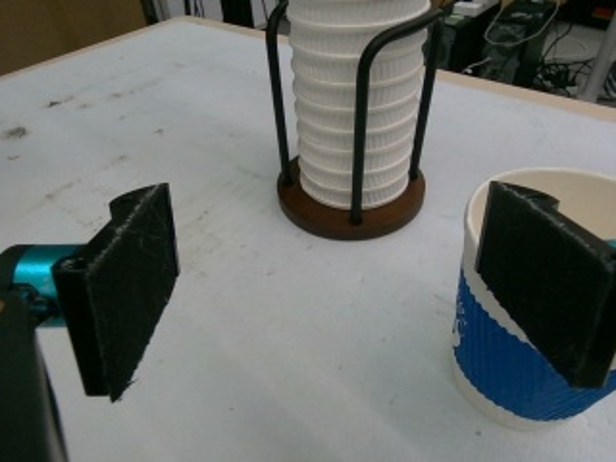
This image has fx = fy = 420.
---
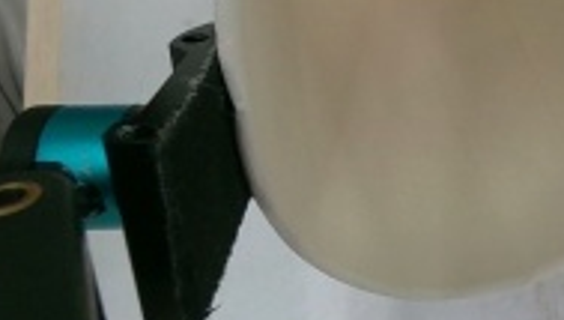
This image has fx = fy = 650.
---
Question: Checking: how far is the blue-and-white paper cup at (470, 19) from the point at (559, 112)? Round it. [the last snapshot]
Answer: 4 cm.

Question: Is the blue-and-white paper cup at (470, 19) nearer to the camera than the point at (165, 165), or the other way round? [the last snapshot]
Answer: The point at (165, 165).

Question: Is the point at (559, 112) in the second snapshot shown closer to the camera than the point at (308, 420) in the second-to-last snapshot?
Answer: Yes.

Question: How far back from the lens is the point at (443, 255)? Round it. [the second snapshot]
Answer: 11 cm.

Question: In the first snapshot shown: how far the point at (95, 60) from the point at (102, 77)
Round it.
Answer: 8 cm.

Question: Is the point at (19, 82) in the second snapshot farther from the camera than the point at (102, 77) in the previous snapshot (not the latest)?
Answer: No.

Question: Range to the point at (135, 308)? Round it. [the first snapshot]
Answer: 9 cm.

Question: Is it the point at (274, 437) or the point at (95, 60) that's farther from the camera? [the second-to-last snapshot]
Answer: The point at (95, 60).

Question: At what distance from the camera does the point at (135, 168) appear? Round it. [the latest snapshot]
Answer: 8 cm.

